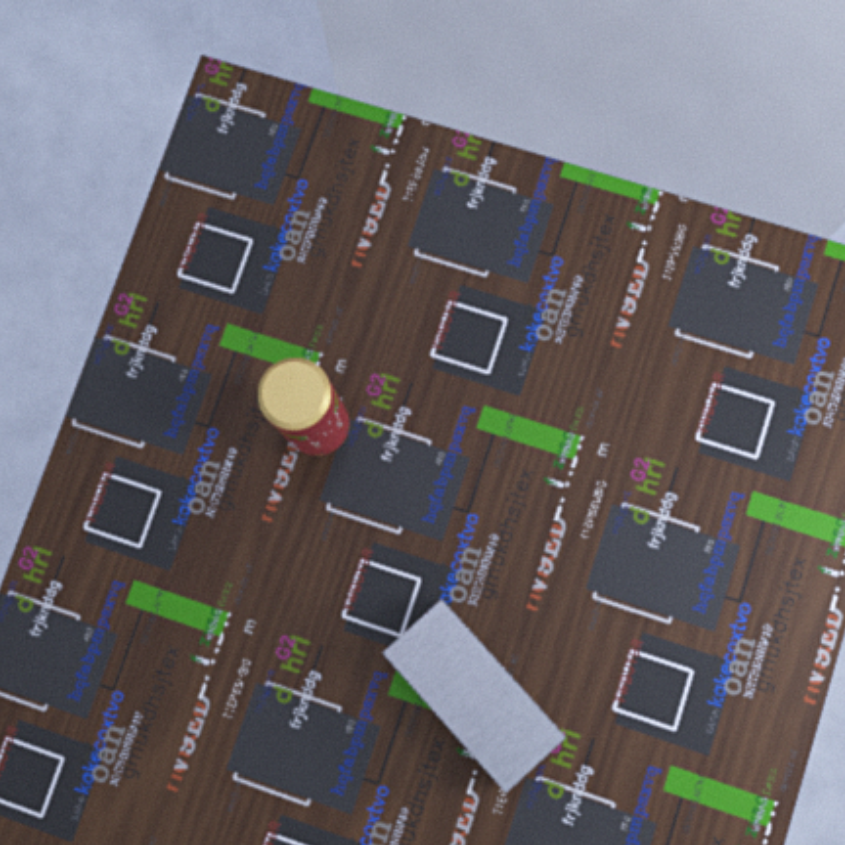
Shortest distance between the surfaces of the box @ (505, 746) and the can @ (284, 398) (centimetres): 15
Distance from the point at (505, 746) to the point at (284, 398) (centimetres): 31
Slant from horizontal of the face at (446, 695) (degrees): 0
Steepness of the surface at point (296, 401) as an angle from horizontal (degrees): 0
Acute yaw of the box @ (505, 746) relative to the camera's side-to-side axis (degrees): 48
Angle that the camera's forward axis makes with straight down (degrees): 10
